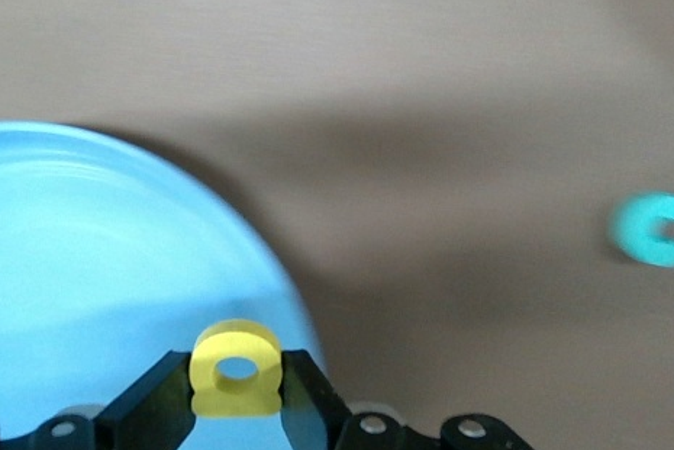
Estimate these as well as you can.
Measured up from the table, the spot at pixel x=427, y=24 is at 0 in.
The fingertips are 2 in off the table.
